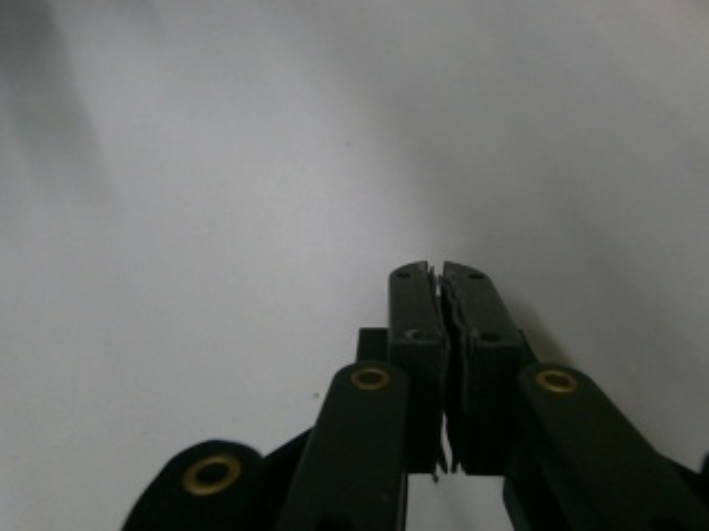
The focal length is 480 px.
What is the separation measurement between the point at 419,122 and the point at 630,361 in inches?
3.45

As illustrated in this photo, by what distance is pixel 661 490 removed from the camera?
4.8cm

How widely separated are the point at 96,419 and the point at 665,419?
14.3 centimetres

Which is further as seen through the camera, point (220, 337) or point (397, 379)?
point (220, 337)

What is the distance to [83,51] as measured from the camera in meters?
0.173

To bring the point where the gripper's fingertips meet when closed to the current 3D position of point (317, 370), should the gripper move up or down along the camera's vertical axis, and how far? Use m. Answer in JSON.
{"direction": "down", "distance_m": 0.021}

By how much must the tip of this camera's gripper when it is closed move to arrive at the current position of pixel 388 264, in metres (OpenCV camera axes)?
(-0.007, -0.007, 0.020)

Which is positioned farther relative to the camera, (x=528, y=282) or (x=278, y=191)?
(x=278, y=191)

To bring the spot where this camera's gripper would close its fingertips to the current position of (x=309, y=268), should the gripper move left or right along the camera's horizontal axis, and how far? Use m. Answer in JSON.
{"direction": "left", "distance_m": 0.029}

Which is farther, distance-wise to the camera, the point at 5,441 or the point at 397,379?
the point at 5,441

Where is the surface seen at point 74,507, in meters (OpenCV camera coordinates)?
(-0.070, 0.061, 0.125)

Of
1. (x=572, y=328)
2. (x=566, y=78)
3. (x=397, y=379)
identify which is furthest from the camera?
(x=566, y=78)

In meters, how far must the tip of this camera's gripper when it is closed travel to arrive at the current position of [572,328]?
0.041

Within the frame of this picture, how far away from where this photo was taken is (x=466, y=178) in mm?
136

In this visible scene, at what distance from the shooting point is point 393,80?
0.492 feet

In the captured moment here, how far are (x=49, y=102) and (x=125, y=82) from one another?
26 mm

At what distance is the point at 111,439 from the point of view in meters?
0.128

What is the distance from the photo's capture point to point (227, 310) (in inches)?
5.30

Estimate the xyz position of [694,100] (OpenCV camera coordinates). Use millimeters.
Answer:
(99, -48, 132)

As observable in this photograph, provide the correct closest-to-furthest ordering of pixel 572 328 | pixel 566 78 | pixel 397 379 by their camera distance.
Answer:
pixel 397 379, pixel 572 328, pixel 566 78

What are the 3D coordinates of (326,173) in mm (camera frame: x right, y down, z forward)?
(-8, -27, 143)

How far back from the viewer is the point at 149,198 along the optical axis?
15.0cm

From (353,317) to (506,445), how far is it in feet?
0.200

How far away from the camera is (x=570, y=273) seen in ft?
0.403

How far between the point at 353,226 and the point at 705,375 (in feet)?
0.317

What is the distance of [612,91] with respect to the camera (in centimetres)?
13.7

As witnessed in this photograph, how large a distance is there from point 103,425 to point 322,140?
99 mm
